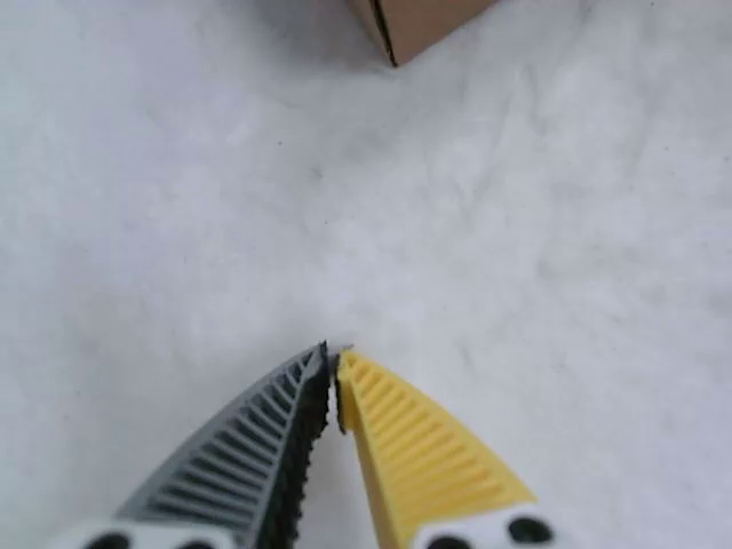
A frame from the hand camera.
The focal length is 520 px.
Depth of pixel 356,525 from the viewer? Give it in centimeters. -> 14.3 centimeters
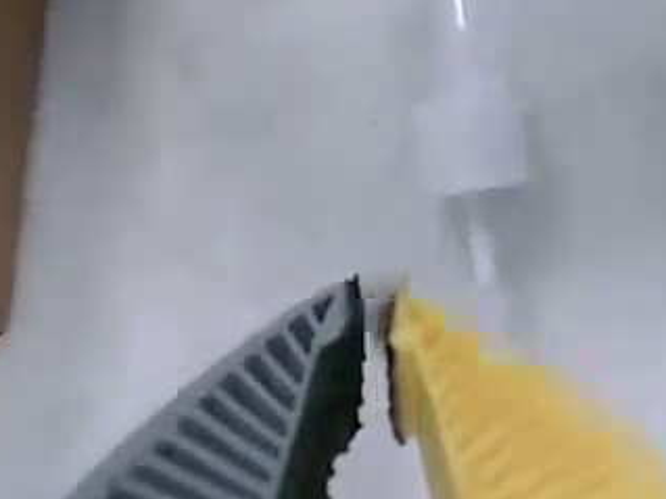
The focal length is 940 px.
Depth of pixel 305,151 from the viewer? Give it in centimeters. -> 22.0 centimeters
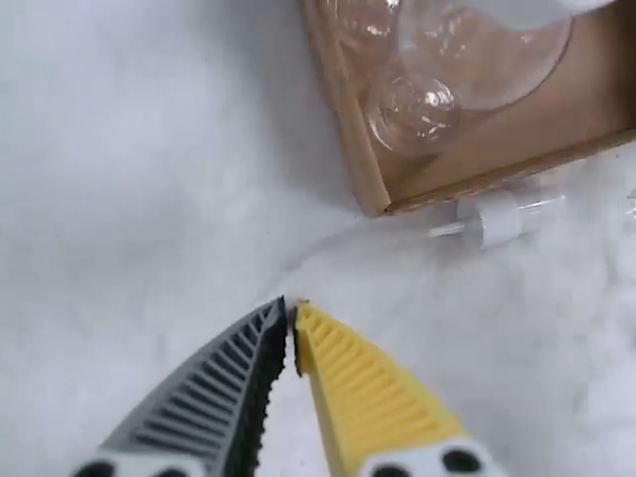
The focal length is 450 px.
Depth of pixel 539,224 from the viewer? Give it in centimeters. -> 20.6 centimeters
